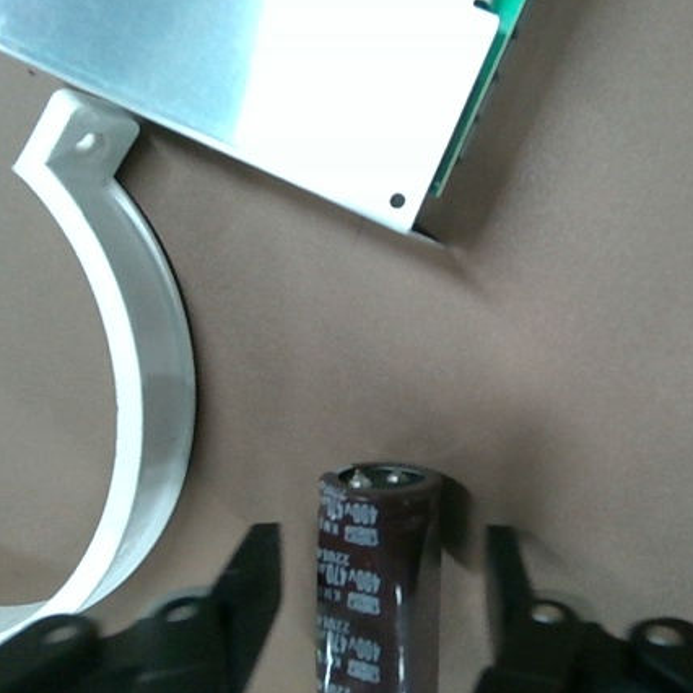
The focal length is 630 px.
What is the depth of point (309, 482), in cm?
17.4
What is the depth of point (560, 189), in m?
0.15
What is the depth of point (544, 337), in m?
0.16
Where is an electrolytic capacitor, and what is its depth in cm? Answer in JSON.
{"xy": [376, 586], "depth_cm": 14.2}
